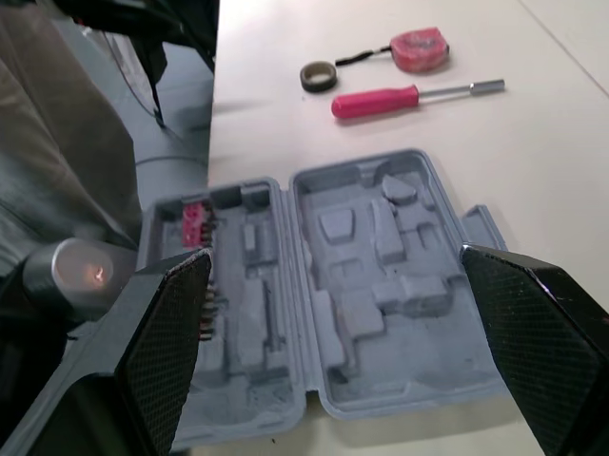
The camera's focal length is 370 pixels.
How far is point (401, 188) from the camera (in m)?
0.308
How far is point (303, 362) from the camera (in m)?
0.230
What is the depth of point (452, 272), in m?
0.262
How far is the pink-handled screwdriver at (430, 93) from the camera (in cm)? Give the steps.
Real size ≈ 17.7 cm
Endpoints: (331, 108), (504, 83)
Apparent size = √((504 - 331)² + (108 - 83)²) = 175 px
Depth = focal length · real size / apparent size = 370 · 17.7 / 175 = 37.4 cm
